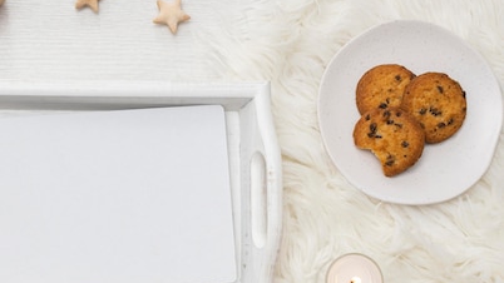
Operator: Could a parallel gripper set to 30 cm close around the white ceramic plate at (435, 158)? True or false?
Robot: True
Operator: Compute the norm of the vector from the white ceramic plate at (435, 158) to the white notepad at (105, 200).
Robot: 28.0 cm
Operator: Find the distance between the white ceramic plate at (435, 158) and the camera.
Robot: 81.9 cm
